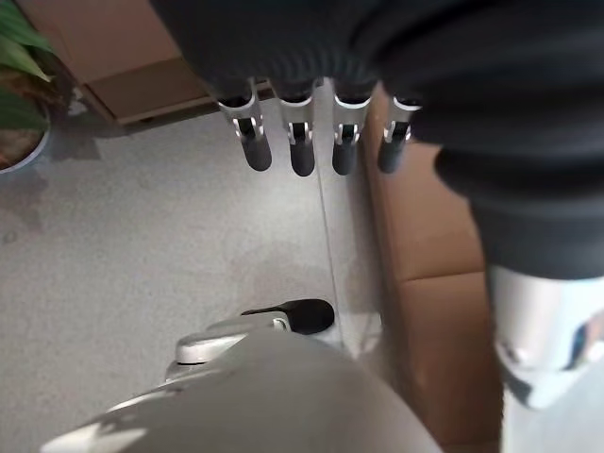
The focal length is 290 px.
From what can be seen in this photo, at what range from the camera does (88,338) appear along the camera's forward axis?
0.69 metres

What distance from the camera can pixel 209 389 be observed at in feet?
0.55

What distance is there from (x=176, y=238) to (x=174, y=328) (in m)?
0.21

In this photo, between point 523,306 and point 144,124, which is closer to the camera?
point 523,306

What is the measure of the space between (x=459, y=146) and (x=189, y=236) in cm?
71.4

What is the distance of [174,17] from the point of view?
76mm

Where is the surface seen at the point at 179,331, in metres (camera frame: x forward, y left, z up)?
(0.679, 0.295, -0.202)

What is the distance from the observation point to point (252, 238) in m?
0.70

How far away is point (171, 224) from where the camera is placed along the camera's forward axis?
2.350 ft

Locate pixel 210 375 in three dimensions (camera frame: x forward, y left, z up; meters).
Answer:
(0.185, 0.061, -0.082)

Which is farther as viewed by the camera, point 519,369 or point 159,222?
point 159,222

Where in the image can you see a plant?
[19,105]

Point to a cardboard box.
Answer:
[425,237]

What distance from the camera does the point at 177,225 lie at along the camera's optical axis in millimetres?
715

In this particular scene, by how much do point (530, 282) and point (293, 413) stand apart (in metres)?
0.11

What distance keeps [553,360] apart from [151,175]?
81.8 centimetres

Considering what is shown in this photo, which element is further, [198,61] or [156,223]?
[156,223]

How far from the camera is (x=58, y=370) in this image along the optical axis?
67.8 cm

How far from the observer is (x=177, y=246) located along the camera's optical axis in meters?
0.71
